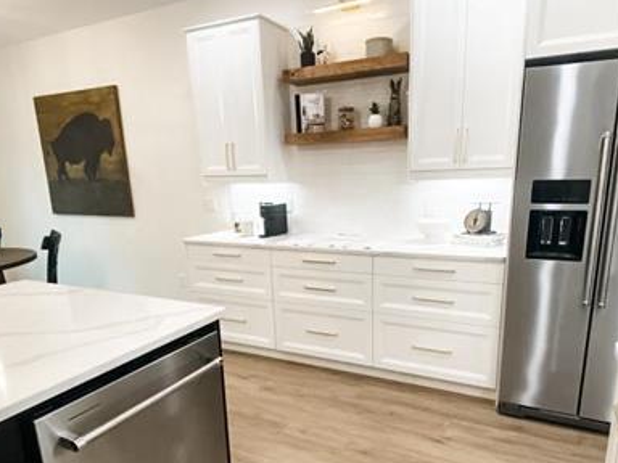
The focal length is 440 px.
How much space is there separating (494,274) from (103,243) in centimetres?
406

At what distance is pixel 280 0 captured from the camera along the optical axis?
3501 millimetres

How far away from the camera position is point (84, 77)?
181 inches

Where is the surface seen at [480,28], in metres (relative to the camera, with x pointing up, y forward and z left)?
(1.14, 2.59, -0.97)

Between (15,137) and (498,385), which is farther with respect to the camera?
(15,137)

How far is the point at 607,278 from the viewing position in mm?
2150

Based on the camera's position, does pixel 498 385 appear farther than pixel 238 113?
No

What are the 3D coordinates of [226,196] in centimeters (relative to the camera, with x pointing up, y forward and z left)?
(29, 400, 74)

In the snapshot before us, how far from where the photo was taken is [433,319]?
267 cm

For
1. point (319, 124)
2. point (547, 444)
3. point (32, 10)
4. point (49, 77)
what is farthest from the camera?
point (49, 77)

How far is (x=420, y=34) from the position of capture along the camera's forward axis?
272 cm

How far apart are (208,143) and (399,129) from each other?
1527mm

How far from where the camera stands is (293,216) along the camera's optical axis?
3.68m

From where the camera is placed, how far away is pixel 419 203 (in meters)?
3.16

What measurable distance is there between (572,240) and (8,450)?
2.44 meters

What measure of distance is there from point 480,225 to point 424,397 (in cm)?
117

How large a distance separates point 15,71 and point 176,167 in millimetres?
2435

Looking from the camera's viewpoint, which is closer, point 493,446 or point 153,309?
point 153,309

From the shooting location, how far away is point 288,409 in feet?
8.64

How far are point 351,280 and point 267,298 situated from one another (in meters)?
0.70

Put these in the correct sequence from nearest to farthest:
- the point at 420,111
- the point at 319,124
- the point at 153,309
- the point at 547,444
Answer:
the point at 153,309
the point at 547,444
the point at 420,111
the point at 319,124

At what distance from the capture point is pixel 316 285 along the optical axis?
9.94ft

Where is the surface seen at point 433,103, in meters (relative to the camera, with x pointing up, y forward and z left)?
(0.76, 2.74, -0.76)
